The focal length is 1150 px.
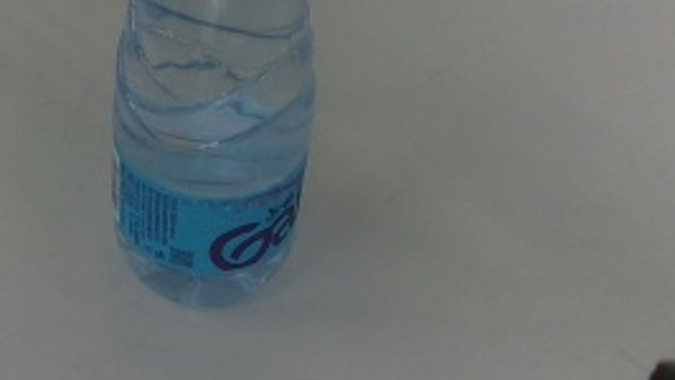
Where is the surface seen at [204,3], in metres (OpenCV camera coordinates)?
(-0.037, -0.052, 0.316)

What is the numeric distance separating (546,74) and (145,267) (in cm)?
21.2

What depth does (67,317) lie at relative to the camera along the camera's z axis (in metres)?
0.394

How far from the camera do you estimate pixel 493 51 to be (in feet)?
1.690

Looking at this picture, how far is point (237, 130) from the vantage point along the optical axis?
339 millimetres

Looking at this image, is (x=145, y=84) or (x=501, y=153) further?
(x=501, y=153)

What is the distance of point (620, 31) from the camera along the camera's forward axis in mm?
536

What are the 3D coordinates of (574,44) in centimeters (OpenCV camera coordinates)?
(10.6, -6.6, 52.6)

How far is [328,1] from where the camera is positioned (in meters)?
0.526

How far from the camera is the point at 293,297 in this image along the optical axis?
412mm

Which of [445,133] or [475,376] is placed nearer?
[475,376]

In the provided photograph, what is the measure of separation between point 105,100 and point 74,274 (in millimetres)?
91

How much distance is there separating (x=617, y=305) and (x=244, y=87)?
0.177m

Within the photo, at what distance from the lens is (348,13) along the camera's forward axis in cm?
52.2

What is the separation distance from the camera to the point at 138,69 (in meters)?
0.334

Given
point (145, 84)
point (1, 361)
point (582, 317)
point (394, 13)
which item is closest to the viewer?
point (145, 84)

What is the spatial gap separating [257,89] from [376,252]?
11.8 centimetres
